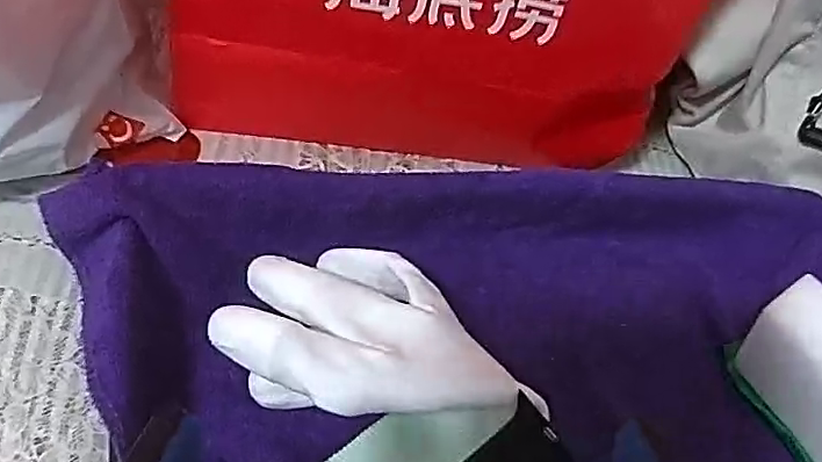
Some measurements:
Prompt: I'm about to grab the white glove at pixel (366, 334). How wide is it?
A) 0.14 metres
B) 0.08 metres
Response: B

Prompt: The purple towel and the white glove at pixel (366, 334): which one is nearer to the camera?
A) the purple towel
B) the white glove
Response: B

